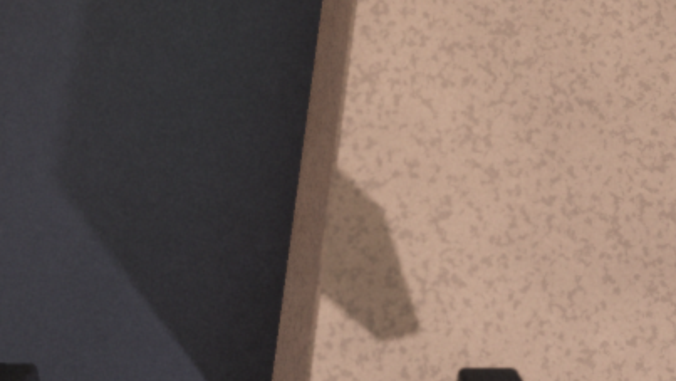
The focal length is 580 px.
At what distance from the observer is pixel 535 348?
0.116 m

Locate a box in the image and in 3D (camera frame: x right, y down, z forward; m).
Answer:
(571, 173), at (0.047, -0.004, 0.121)

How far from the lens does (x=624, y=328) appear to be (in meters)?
0.120

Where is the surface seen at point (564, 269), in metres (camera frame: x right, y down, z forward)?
(0.045, 0.015, 0.119)

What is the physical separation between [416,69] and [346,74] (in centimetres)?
1.4

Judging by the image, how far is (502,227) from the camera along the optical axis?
0.385 ft

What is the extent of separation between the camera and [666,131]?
12.6 centimetres

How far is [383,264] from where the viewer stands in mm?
112

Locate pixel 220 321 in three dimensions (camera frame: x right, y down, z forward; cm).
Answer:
(-3.4, 3.8, 16.9)

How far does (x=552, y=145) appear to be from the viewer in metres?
0.121

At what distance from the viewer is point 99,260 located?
6.49 inches

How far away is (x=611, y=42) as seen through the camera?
0.126 metres
